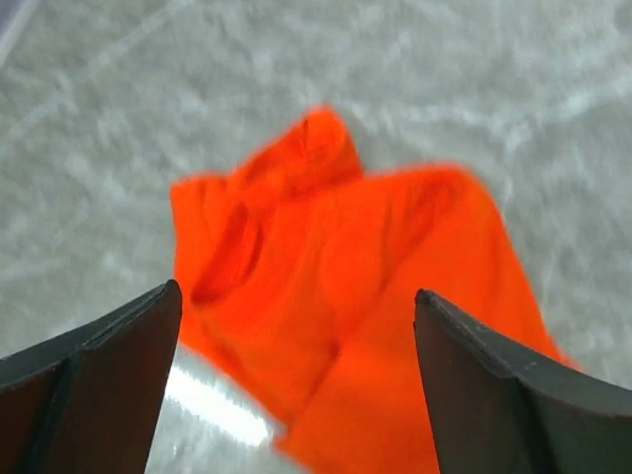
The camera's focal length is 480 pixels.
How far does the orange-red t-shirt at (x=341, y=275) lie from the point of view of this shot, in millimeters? I'd estimate 274 mm.
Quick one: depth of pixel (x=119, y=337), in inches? About 4 in from the camera.
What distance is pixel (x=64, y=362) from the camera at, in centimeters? 9 cm, roughly.
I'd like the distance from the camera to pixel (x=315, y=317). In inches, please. Pixel (x=315, y=317) sits about 11 in away.
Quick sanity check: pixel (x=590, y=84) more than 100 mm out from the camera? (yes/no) yes
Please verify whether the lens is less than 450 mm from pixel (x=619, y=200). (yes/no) yes
